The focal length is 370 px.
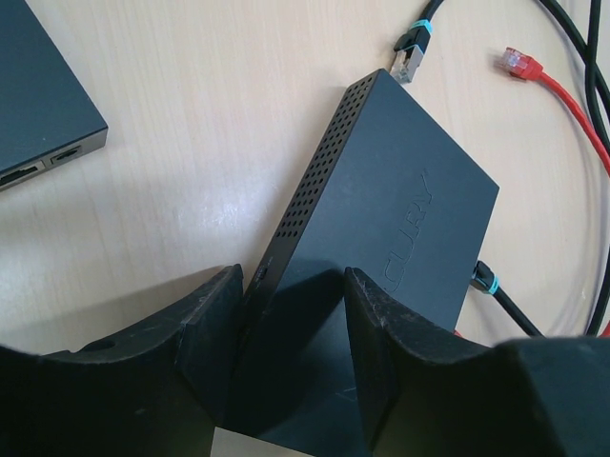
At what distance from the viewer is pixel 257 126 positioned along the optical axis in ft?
0.521

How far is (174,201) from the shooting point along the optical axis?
0.462 feet

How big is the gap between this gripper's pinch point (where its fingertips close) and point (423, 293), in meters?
0.062

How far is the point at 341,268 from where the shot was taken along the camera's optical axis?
147 millimetres

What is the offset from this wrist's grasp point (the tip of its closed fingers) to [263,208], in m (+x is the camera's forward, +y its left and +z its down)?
(0.010, 0.013, -0.027)

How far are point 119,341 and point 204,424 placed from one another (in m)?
0.035

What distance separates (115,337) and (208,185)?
79mm

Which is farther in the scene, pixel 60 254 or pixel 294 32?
pixel 294 32

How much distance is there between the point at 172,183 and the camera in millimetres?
141

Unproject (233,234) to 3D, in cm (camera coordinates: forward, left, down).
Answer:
(15.2, 3.0, 0.0)

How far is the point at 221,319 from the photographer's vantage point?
4.53 inches

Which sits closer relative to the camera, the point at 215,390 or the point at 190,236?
the point at 215,390

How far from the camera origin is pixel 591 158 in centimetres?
31.8

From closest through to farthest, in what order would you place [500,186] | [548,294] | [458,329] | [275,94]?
[275,94] → [458,329] → [500,186] → [548,294]

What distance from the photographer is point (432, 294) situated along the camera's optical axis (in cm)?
17.1

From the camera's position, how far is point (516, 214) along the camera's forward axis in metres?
0.257

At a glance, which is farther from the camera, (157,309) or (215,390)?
(157,309)

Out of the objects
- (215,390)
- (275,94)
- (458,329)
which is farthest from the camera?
(458,329)

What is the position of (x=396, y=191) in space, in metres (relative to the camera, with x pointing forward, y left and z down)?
(0.163, -0.039, -0.018)

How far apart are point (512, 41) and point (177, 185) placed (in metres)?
0.256

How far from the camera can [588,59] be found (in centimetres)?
29.5

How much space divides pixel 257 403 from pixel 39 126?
105 mm

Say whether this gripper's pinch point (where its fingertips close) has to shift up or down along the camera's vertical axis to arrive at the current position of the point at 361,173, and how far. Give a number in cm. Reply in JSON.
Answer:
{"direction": "up", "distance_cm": 4.1}

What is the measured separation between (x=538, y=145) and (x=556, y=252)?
0.083m

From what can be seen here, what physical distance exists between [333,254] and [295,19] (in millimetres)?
111

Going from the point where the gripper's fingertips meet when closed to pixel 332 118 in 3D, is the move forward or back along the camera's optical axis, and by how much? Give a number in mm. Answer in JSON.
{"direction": "forward", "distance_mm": 25}

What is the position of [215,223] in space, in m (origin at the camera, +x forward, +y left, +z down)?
(0.149, 0.037, -0.004)
